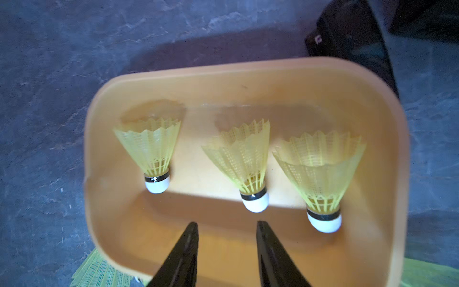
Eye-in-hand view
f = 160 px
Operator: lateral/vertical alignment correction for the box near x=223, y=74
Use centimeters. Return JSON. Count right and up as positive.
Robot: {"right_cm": -0.3, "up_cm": 7.5}
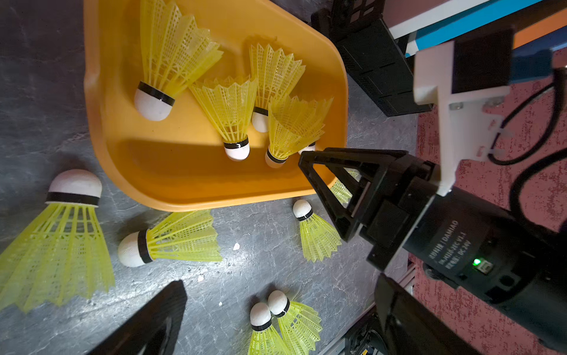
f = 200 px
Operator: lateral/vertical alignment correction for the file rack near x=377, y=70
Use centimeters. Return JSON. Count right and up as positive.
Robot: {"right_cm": 16.4, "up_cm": 8.5}
